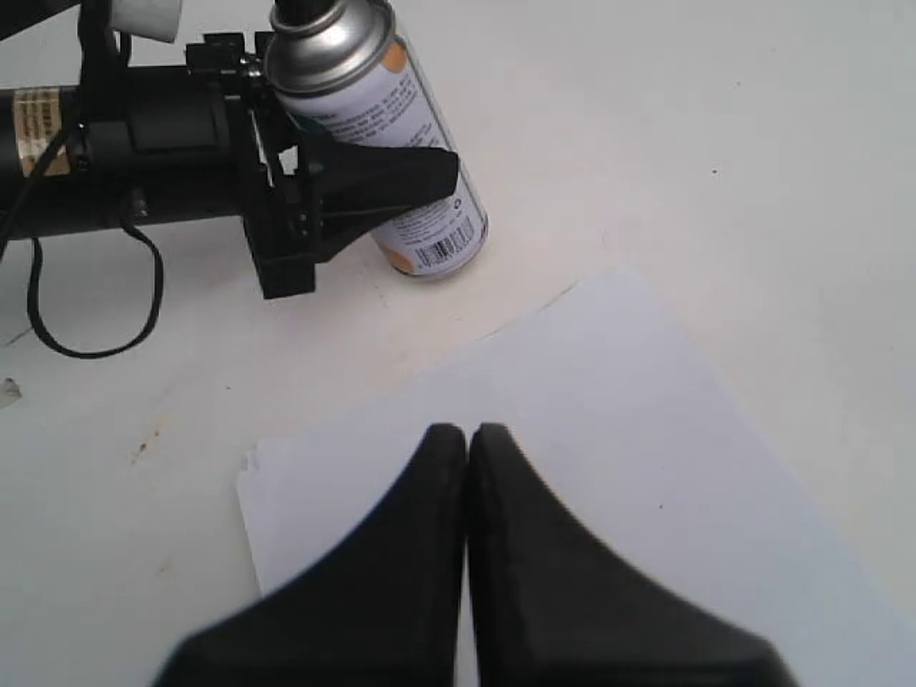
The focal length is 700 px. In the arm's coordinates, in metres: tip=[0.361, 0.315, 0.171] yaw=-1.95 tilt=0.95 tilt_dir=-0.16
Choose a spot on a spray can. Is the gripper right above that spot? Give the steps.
Spray can: at (345, 75)
Where the gripper would land: (584, 653)
Error right in the image ≈ -0.058 m
Error up in the image ≈ 0.179 m
Image right, in the arm's axes = (cos(yaw), sin(yaw)) = (cos(-1.95), sin(-1.95)) = (-0.370, -0.929)
Image up, in the arm's axes = (-sin(yaw), cos(yaw)) = (0.929, -0.370)
Move = error right * image right + error up * image up = -0.058 * (-0.370, -0.929) + 0.179 * (0.929, -0.370) = (0.188, -0.012) m
New position = tip + move = (0.361, 0.315) + (0.188, -0.012) = (0.549, 0.303) m
Distance to move = sqrt(0.188^2 + (-0.012)^2) = 0.188 m
Lined up (within 0.02 m)? 0.188 >= 0.02, so no
